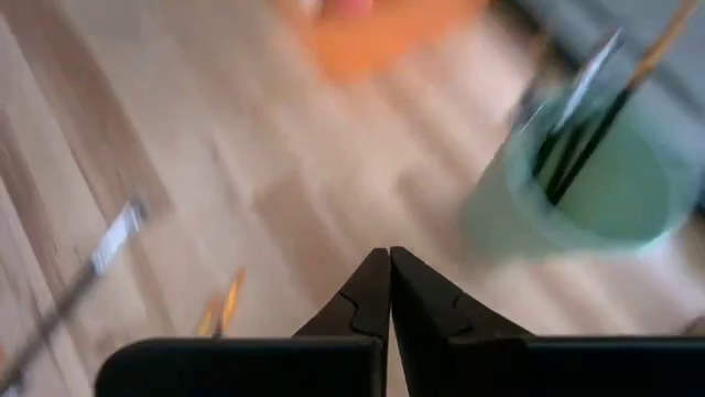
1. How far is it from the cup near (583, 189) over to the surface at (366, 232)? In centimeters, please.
About 13.6 cm
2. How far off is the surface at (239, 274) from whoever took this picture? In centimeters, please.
About 23.4 cm
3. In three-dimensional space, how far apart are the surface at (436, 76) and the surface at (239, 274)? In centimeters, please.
About 21.5 cm
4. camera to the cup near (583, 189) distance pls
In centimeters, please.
About 20.5 cm
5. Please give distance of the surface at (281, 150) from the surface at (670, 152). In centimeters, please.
About 22.6 cm
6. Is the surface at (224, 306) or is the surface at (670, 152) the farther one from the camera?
The surface at (224, 306)
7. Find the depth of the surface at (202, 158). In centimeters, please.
About 25.5 cm
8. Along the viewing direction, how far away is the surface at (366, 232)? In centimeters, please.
About 25.0 cm
